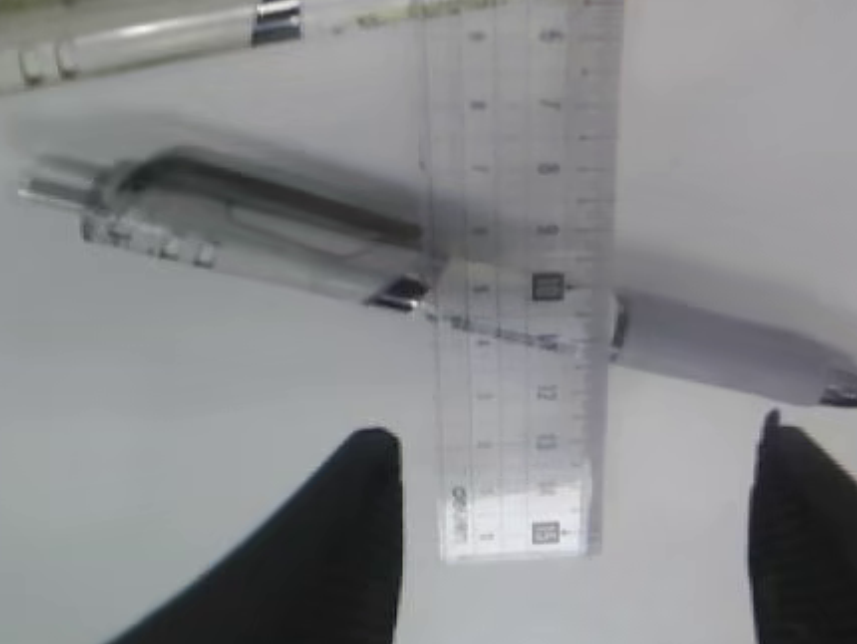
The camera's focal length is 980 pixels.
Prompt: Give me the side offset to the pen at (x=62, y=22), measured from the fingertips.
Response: left by 0.070 meters

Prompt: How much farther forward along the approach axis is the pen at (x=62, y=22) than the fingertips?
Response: 0.034 meters

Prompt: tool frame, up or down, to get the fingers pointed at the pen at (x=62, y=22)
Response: up

